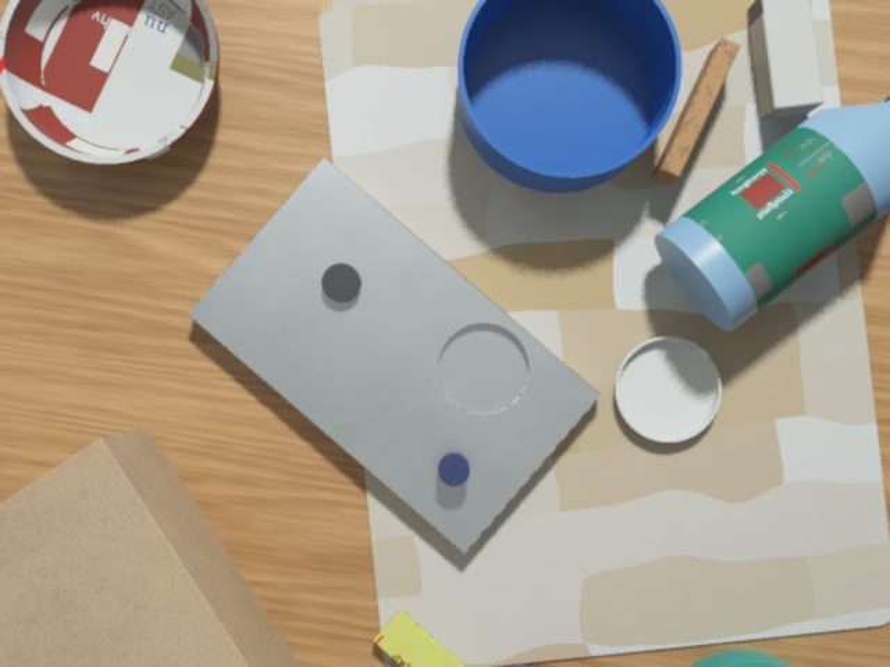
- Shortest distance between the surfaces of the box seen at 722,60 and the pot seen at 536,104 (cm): 0.9 centimetres
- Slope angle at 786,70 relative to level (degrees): 0 deg
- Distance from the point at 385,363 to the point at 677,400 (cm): 15.4 centimetres
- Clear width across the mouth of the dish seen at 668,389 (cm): 5.2 centimetres
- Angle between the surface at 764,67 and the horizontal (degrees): 88 deg
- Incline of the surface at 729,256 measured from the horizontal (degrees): 4 deg
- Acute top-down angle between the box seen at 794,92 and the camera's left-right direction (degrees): 83 deg
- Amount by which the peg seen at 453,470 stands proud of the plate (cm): 1.6 centimetres
